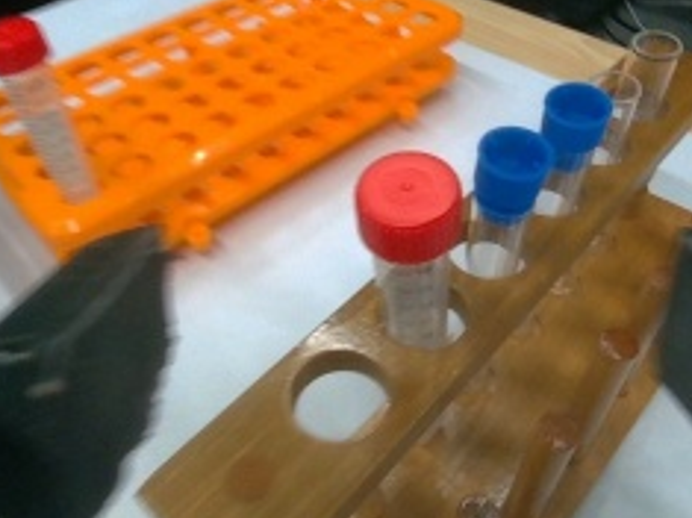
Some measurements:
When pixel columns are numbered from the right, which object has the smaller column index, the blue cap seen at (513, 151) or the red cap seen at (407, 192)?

The blue cap.

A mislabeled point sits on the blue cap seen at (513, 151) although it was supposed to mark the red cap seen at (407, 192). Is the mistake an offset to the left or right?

Right.

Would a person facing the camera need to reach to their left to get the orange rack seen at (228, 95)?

No.

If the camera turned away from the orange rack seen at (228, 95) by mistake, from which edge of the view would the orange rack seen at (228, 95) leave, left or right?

Left.

